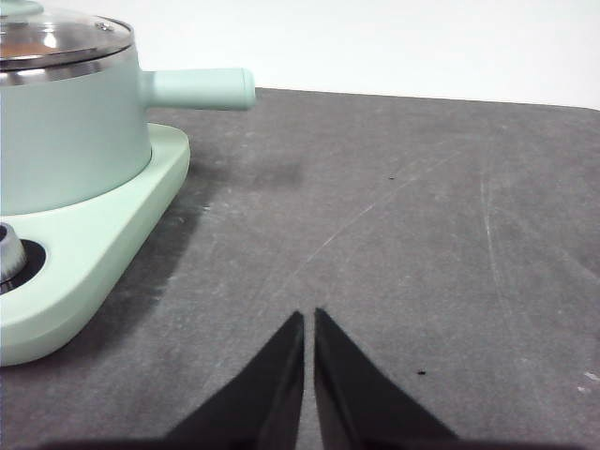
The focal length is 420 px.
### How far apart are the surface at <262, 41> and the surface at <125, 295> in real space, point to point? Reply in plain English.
Between the surface at <262, 41> and the surface at <125, 295>, the distance is 50.8 cm.

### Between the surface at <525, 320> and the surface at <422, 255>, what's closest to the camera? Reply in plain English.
Of the surface at <525, 320> and the surface at <422, 255>, the one in front from the camera's view is the surface at <525, 320>.

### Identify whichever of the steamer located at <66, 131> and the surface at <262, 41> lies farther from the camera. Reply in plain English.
In terms of distance to the camera, between the steamer located at <66, 131> and the surface at <262, 41> the larger belongs to the surface at <262, 41>.

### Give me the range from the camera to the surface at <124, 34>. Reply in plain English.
The distance from the camera to the surface at <124, 34> comes out to 28.8 cm.

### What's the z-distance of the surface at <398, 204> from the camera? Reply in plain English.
The surface at <398, 204> sits 41.0 cm from the camera.

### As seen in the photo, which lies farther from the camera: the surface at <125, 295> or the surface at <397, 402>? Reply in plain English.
Measured from the camera, the farther of the surface at <125, 295> and the surface at <397, 402> is the surface at <125, 295>.

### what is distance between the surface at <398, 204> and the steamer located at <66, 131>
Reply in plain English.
From the surface at <398, 204> to the steamer located at <66, 131> it is 28.3 cm.

